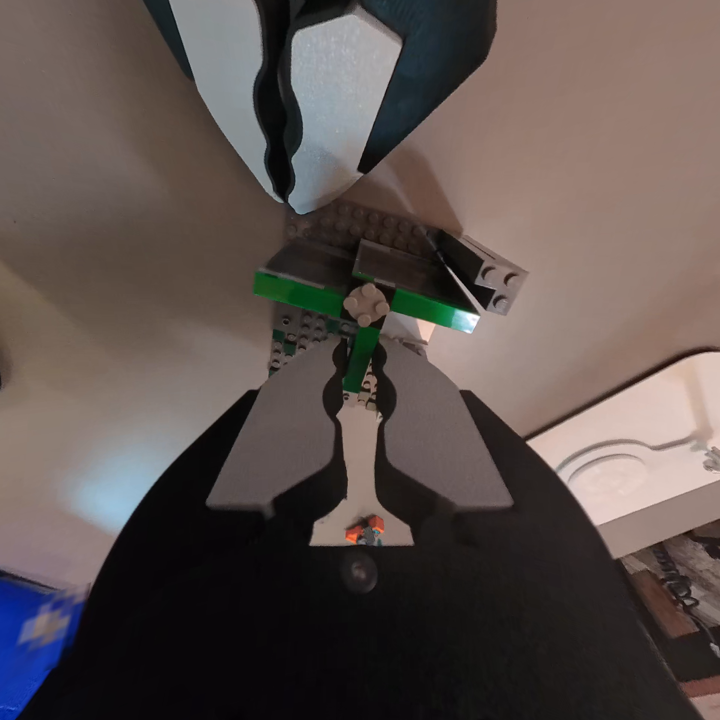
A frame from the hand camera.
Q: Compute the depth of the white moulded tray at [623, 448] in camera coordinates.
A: around 24.7 centimetres
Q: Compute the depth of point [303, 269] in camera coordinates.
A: around 11.9 centimetres
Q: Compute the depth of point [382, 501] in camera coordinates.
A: around 7.6 centimetres
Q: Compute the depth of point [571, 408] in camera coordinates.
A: around 23.6 centimetres
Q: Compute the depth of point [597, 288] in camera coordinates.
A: around 18.4 centimetres
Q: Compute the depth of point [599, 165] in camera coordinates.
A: around 15.1 centimetres
